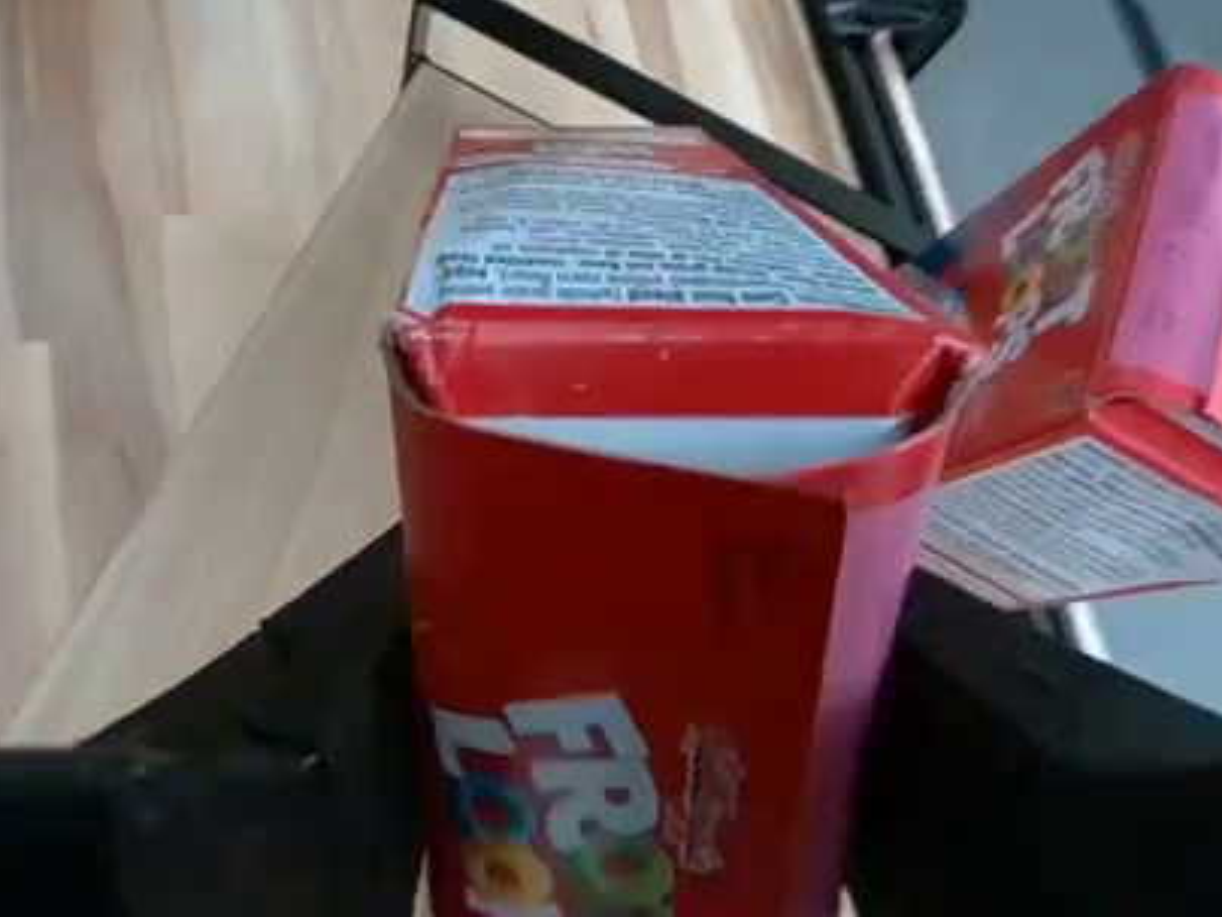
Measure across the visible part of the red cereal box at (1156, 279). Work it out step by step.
Real size ≈ 8.5 cm
Opposite edges: (1155, 80), (1160, 585)
Size in the image = √((1160 − 1155)² + (585 − 80)²) = 505 px
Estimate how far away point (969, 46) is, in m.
1.790
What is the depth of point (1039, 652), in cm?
7.1
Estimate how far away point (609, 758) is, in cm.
7.3
